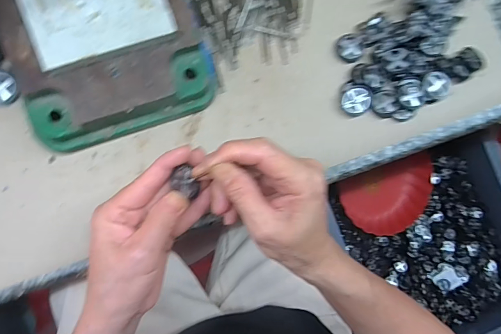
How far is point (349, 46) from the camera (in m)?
0.354
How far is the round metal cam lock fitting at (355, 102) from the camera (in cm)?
35.1
